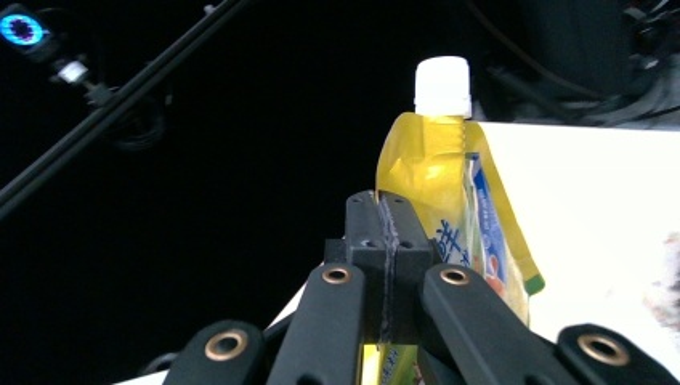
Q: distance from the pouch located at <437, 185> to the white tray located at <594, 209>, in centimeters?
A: 31.5 centimeters
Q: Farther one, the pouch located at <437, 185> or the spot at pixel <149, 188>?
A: The spot at pixel <149, 188>
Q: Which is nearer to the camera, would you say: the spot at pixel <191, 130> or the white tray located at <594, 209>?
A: The white tray located at <594, 209>
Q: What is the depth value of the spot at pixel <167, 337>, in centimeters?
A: 101.3 centimeters
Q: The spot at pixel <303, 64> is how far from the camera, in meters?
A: 1.030 meters
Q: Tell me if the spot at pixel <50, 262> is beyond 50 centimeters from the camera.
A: Yes
